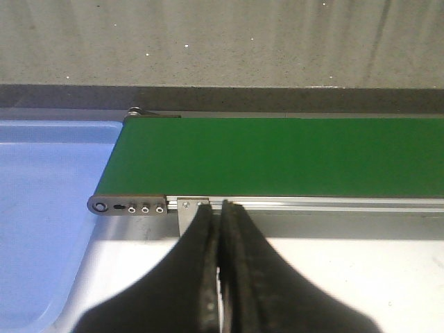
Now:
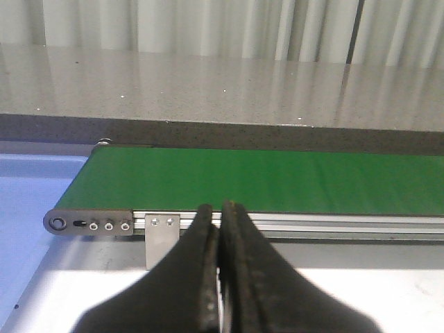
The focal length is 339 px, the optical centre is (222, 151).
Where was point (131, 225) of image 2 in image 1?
[165, 208]
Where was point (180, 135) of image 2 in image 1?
[207, 100]
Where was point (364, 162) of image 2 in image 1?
[395, 130]
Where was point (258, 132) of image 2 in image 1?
[286, 95]
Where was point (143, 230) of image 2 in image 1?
[176, 211]
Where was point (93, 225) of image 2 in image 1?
[131, 209]
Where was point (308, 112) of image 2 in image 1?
[340, 67]
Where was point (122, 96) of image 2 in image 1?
[147, 53]
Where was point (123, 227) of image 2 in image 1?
[157, 210]
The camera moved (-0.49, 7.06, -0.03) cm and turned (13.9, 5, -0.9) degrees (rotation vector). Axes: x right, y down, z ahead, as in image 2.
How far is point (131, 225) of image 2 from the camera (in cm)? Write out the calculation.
Match in image 1: (165, 208)
Lens distortion: small
With the camera's turn undone = (165, 208) rotated by (-13.9, -5, 0.9) degrees = (127, 299)
Shift in y = 299 - 225 = 74 px
Pixels from centre = 299 - 151 = 148 px
Depth = (focal length * move down - pixels from centre * move ahead) / shift = (339 * 7.06 - 148 * (-0.03)) / 74 = (2393.34 - (-4.44)) / 74 = 2397.78 / 74 = 32.4 cm
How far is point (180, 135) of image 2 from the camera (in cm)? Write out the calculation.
Match in image 1: (207, 100)
Lens distortion: small
With the camera's turn undone = (207, 100) rotated by (-13.9, -5, 0.9) degrees = (177, 182)
Shift in y = 182 - 135 = 47 px
Pixels from centre = 182 - 151 = 31 px
Depth = (focal length * move down - pixels from centre * move ahead) / shift = (339 * 7.06 - 31 * (-0.03)) / 47 = (2393.34 - (-0.93)) / 47 = 2394.27 / 47 = 50.9 cm
